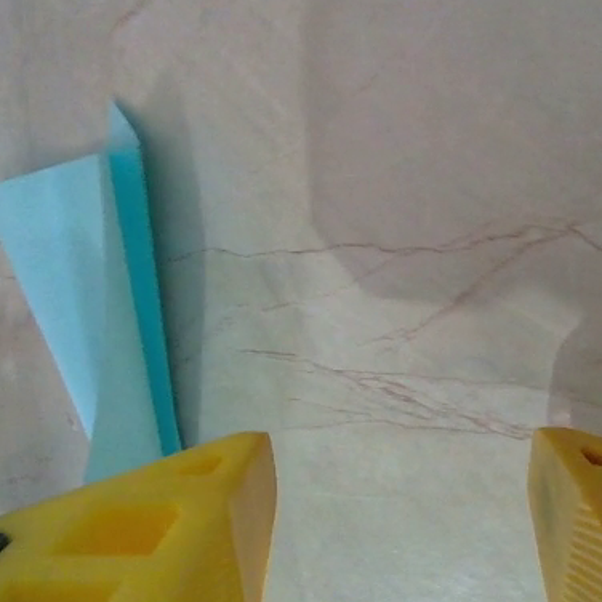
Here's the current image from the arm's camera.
How far away from the fingertips is the paper @ (71,224) in mm? No need to be exact. Just the number.
Answer:
118
